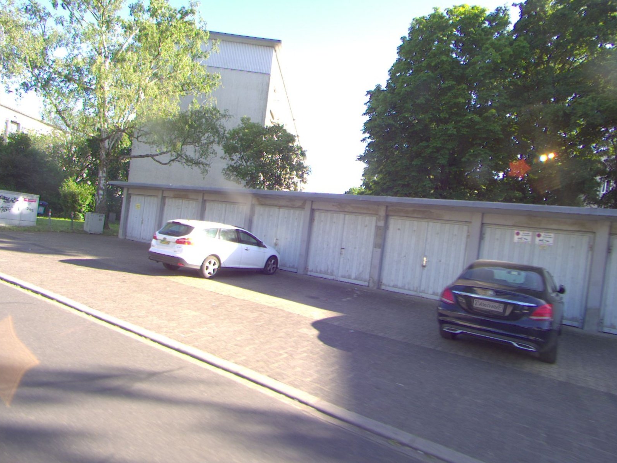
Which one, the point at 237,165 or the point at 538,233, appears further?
the point at 237,165

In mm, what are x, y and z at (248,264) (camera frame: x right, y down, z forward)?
(-1824, 974, 11763)

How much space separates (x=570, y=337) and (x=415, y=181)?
12785 mm

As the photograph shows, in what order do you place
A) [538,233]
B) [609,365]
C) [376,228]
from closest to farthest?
[609,365], [538,233], [376,228]

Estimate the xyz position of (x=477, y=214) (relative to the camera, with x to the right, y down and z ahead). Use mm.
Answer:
(4670, -449, 10340)

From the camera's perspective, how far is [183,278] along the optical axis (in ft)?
33.3

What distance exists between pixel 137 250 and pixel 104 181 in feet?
27.1

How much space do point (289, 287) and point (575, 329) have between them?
734 centimetres

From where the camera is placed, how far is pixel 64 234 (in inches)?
736

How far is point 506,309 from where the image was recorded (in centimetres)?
539

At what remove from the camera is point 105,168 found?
21.5 metres

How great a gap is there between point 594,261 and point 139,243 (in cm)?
1753

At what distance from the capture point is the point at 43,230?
18.2m

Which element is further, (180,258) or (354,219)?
(354,219)

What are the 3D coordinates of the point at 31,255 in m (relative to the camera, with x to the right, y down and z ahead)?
(-8.02, 0.67, 11.38)

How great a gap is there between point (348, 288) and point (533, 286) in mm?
6622

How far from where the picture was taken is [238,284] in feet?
33.8

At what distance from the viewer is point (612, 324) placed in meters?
8.64

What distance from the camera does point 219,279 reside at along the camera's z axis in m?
10.9

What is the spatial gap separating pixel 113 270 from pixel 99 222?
11.8m

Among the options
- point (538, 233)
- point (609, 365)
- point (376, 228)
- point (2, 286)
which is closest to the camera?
point (609, 365)

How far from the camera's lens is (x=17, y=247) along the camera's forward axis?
1255 cm

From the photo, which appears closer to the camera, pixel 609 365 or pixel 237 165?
pixel 609 365
